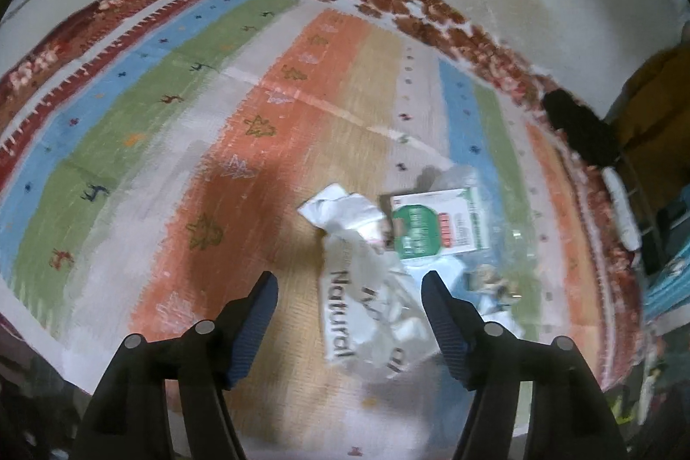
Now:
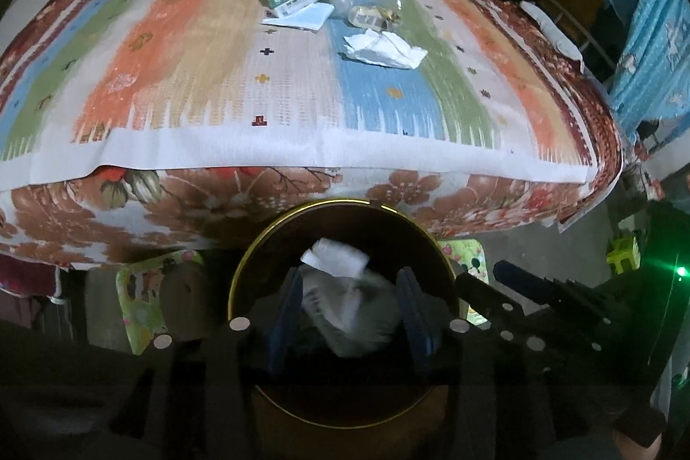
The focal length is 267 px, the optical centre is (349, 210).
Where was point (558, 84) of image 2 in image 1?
[609, 299]
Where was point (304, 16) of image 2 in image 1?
hidden
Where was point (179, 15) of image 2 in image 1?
[266, 188]
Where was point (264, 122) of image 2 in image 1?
[358, 451]
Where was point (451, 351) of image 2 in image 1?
on the gripper
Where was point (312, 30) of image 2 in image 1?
hidden
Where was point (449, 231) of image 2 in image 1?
hidden
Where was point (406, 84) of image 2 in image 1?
hidden
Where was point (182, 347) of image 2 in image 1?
on the gripper
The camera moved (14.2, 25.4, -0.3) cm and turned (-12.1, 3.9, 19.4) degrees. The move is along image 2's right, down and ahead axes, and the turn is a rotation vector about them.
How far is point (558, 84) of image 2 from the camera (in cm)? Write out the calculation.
In image 1: (609, 299)
Lens distortion: too large to triangulate
Estimated depth ≈ 50.8 cm
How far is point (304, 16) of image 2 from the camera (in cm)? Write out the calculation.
In image 1: hidden, so can't triangulate
Estimated depth ≈ 29.3 cm
